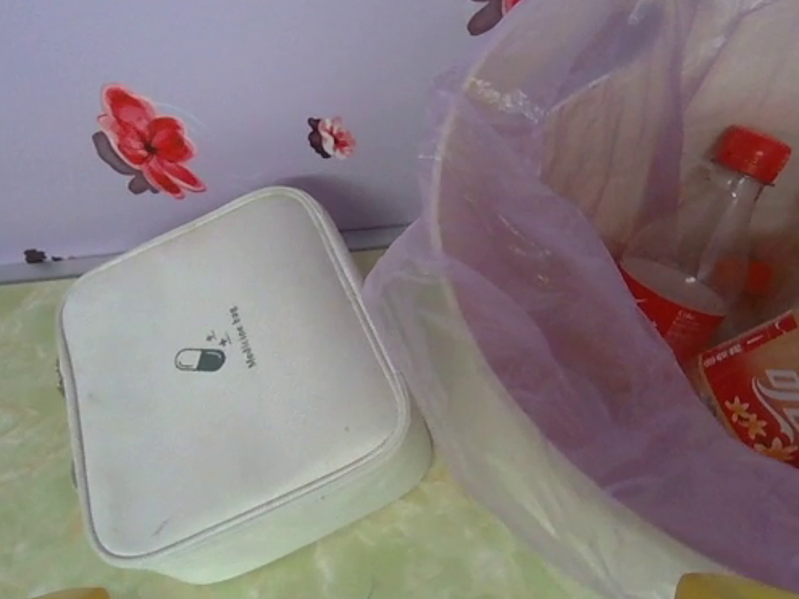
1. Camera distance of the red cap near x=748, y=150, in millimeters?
Along the camera's viewing axis, the red cap near x=748, y=150 is 299 millimeters out.
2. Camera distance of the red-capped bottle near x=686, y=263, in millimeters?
Along the camera's viewing axis, the red-capped bottle near x=686, y=263 is 341 millimeters out.
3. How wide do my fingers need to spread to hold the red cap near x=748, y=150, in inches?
To grasp the red cap near x=748, y=150, the gripper must open about 0.8 inches.
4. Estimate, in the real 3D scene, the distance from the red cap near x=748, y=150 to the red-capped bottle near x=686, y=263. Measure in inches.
The estimated distance from the red-capped bottle near x=686, y=263 to the red cap near x=748, y=150 is 2.5 inches.
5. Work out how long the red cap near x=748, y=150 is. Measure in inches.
In real life, the red cap near x=748, y=150 is about 1.2 inches long.
